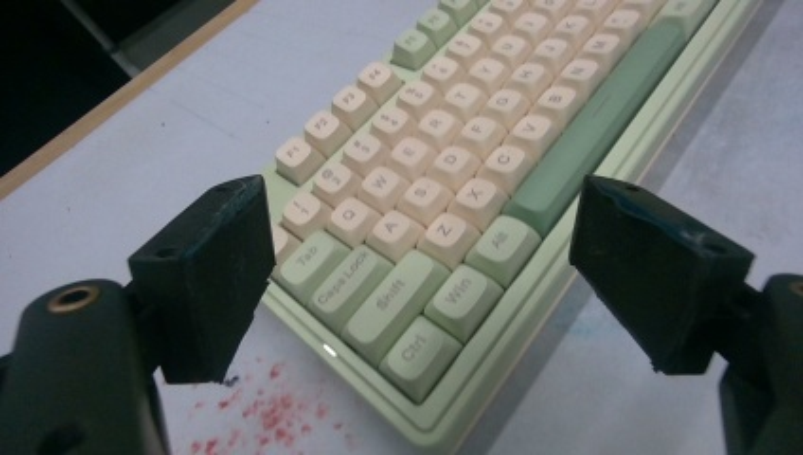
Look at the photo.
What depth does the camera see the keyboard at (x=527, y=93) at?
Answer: 17.9 centimeters.
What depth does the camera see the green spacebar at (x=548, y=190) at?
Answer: 14.8 centimeters.
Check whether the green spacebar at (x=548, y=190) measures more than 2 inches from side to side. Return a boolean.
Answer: False
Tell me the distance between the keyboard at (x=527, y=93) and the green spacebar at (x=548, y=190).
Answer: 5.4 centimeters.
